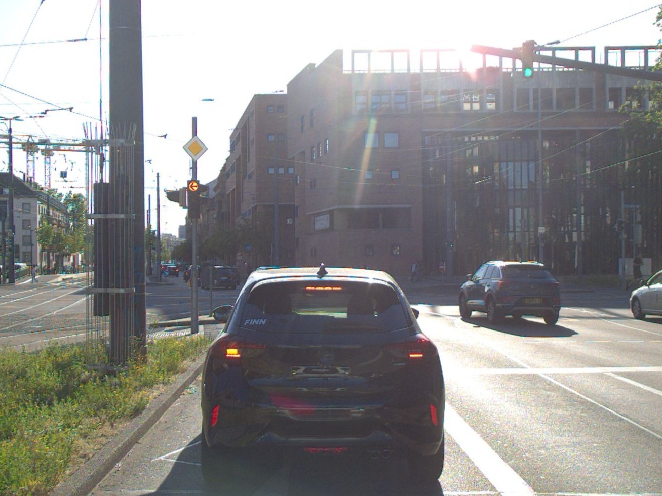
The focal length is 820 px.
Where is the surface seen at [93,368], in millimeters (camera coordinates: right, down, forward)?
(-2981, 1443, 10262)

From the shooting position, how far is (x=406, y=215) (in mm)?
76696

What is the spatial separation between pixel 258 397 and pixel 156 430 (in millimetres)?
2535

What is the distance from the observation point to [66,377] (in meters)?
9.58

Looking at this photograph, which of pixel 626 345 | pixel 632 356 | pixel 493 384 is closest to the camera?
pixel 493 384

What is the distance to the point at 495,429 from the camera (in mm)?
7470

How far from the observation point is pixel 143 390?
9.19 meters

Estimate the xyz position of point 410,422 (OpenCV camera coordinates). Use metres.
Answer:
(0.52, 1.09, 5.33)

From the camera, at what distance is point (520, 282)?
65.7 feet

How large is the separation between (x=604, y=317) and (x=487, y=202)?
4939 cm

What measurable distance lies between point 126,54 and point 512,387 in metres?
6.47

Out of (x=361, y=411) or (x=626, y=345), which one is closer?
(x=361, y=411)

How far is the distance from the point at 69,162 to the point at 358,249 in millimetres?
39107

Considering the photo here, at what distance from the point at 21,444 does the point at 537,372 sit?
25.4 feet

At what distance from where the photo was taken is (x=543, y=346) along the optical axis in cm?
1508

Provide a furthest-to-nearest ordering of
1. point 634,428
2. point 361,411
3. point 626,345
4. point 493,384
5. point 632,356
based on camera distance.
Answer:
1. point 626,345
2. point 632,356
3. point 493,384
4. point 634,428
5. point 361,411

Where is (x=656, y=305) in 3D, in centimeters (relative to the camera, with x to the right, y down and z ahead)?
(907, 153, 2276)

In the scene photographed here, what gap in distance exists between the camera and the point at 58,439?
20.7ft

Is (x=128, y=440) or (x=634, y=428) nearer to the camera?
(x=128, y=440)

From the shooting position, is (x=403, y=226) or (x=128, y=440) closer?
(x=128, y=440)

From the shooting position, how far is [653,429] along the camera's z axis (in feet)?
24.8

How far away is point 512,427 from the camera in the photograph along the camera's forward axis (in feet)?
25.3

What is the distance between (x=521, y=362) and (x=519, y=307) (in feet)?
24.1
